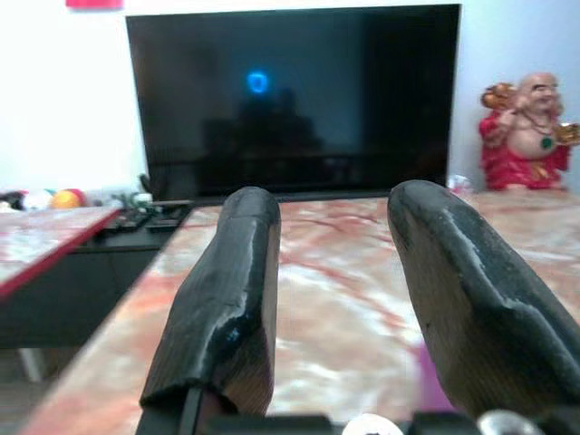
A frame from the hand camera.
Can you measure the red figurine near x=525, y=127 to the point at x=575, y=138 (cm)? No need to be exact. Number only.
Answer:
18
Is it more than 220 centimetres from the camera to the red figurine near x=525, y=127? Reply YES or NO.
Answer:
NO
is the point at x=363, y=318 more distant from the lens than the point at x=531, y=135
Reply YES or NO.
Answer:
NO
What's the z-distance of the point at x=336, y=211 from the camera (cm)? No need to be exact. Number only.
Answer:
77
how far away is the point at x=490, y=159 from the camera in this shot
[cm] No need to be exact. Number only.
Answer:
124
